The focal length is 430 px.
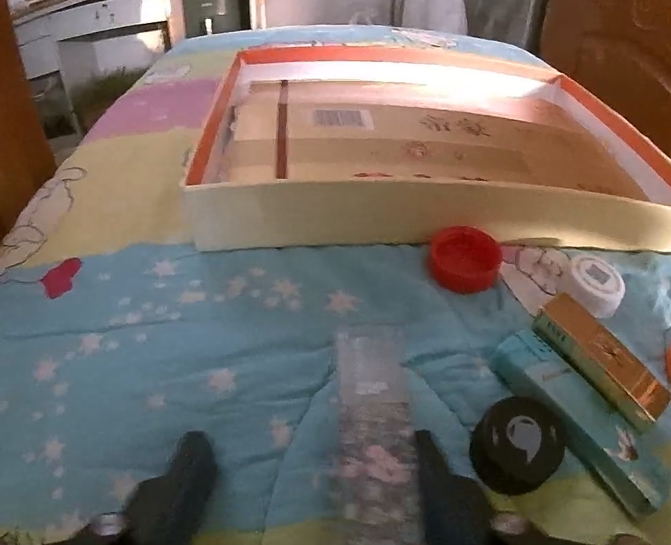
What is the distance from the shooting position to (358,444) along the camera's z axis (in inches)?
4.30

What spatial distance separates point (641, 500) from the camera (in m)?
0.09

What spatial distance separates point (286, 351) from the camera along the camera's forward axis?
0.14 m

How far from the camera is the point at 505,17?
129.8cm

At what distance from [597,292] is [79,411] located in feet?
0.66

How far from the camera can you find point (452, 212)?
0.17 metres

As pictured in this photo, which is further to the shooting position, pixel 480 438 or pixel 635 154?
pixel 635 154

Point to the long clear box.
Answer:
(375, 457)

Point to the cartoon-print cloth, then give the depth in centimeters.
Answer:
(149, 332), 14.4 centimeters

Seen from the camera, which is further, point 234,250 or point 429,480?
point 234,250

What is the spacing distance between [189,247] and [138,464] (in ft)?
0.33

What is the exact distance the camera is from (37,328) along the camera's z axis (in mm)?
143

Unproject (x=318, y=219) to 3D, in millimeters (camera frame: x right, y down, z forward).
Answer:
(-7, -21, 172)

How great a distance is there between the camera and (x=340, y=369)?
12.9 centimetres

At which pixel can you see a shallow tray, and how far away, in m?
(385, 214), 0.173 m

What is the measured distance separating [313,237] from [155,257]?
0.07m

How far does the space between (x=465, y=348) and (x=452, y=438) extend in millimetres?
36

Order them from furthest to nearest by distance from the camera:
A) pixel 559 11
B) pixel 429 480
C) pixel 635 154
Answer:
pixel 559 11 > pixel 635 154 > pixel 429 480

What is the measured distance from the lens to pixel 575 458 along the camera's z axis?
0.11 m

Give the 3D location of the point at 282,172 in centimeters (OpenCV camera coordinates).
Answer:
(-2.7, -5.3, 22.1)
